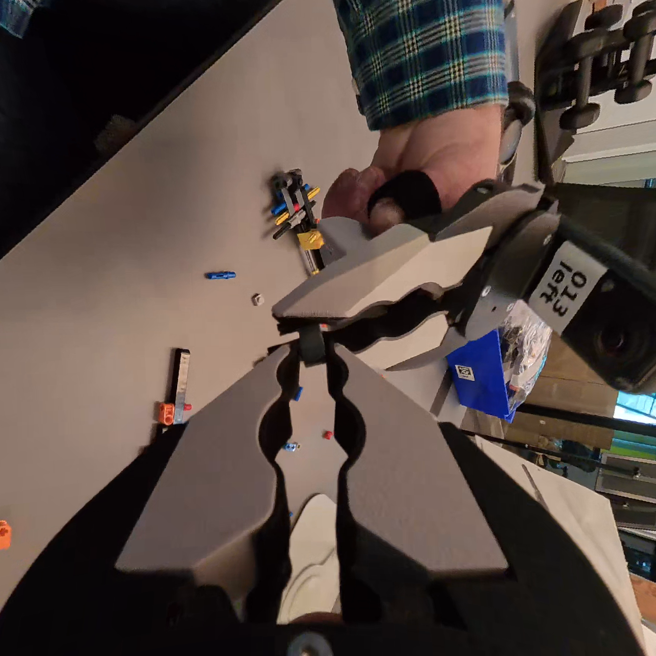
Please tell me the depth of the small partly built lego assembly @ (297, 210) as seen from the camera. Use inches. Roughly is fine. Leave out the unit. 14
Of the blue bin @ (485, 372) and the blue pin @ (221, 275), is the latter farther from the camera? No
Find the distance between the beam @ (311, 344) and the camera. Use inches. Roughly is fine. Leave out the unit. 5
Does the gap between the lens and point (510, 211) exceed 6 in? Yes
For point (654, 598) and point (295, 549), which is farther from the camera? point (654, 598)
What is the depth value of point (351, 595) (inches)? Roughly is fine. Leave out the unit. 16
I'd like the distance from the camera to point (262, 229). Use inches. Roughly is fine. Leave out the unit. 14
